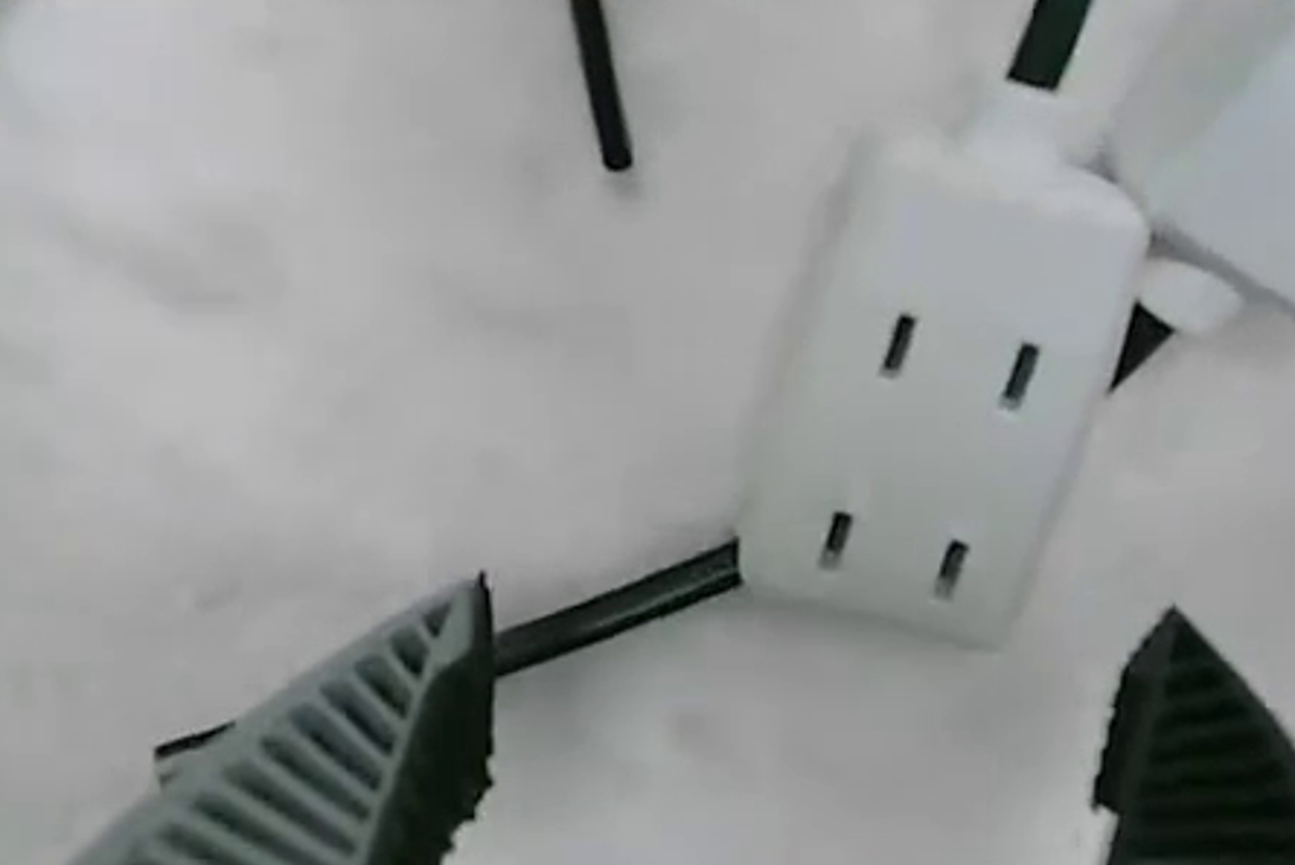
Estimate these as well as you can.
Estimate the socket @ (932, 400)'s real width, not how big it looks in the image. Use a full sentence.
Side to side, the width of the socket @ (932, 400) is about 3.2 centimeters.

What's your best estimate of how long the socket @ (932, 400) is? Use a full sentence.
End to end, the socket @ (932, 400) spans about 5.6 centimeters.

What's the range from the camera to the socket @ (932, 400)? Use a full sentence.
The camera is separated from the socket @ (932, 400) by 14.0 centimeters.

